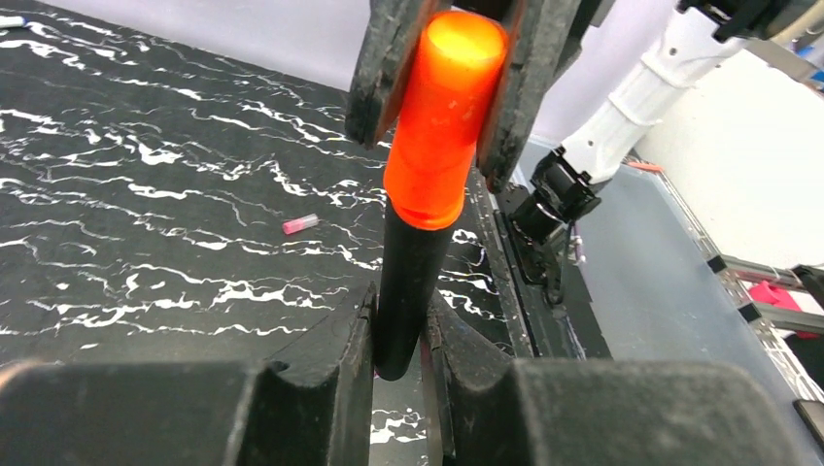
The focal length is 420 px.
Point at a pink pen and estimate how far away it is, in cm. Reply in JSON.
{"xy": [304, 222], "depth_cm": 47.2}
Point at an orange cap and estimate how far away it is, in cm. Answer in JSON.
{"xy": [462, 48], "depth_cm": 6.3}
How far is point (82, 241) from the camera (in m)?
0.366
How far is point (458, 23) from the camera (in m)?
0.066
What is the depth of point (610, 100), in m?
0.465
